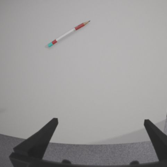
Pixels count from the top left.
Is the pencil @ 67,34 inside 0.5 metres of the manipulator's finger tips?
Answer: Yes
